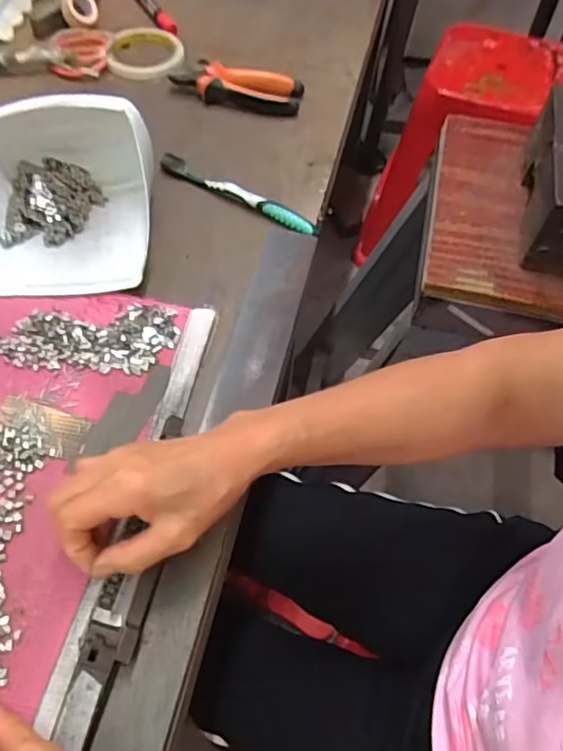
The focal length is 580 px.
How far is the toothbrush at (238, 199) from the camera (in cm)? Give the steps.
Edges: (160, 160), (318, 232)
True size across the line of sight ~ 17.4 cm
Apparent size = sqrt((318 - 160)**2 + (232 - 160)**2) = 174 px
Depth = focal length * true size / apparent size = 580 * 17.4 / 174 = 58.0 cm
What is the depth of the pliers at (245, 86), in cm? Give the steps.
Edges: (169, 77), (302, 99)
True size across the line of sight ~ 15.5 cm
Apparent size = sqrt((302 - 169)**2 + (99 - 77)**2) = 135 px
Depth = focal length * true size / apparent size = 580 * 15.5 / 135 = 66.6 cm
